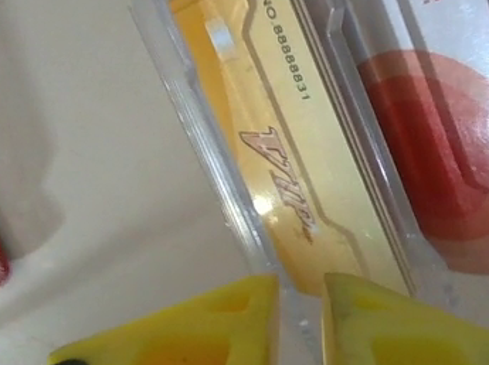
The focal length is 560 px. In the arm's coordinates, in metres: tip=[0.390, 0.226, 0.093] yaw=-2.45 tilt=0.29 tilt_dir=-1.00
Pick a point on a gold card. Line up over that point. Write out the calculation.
Gold card: pixel (270, 132)
Where the gripper would land: (295, 215)
Error right in the picture ≈ -0.006 m
Error up in the picture ≈ 0.019 m
Picture right, in the arm's axes = (cos(yaw), sin(yaw)) = (cos(-2.45), sin(-2.45)) = (-0.770, -0.638)
Picture up, in the arm's axes = (-sin(yaw), cos(yaw)) = (0.638, -0.770)
Move = error right * picture right + error up * picture up = -0.006 * (-0.770, -0.638) + 0.019 * (0.638, -0.770) = (0.017, -0.011) m
New position = tip + move = (0.390, 0.226) + (0.017, -0.011) = (0.407, 0.215) m
Distance to move = sqrt(0.017^2 + (-0.011)^2) = 0.02025 m
Lined up before the move (within 0.02 m)? 0.02025 >= 0.02, so no
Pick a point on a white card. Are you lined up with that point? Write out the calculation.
White card: pixel (452, 91)
Where the gripper would land: (295, 215)
Error right in the picture ≈ 0.032 m
Error up in the picture ≈ 0.032 m
Picture right, in the arm's axes = (cos(yaw), sin(yaw)) = (cos(-2.45), sin(-2.45)) = (-0.770, -0.638)
Picture up, in the arm's axes = (-sin(yaw), cos(yaw)) = (0.638, -0.770)
Move = error right * picture right + error up * picture up = 0.032 * (-0.770, -0.638) + 0.032 * (0.638, -0.770) = (-0.004, -0.045) m
New position = tip + move = (0.390, 0.226) + (-0.004, -0.045) = (0.386, 0.181) m
Distance to move = sqrt((-0.004)^2 + (-0.045)^2) = 0.045 m
Lined up (within 0.02 m)? 0.045 >= 0.02, so no
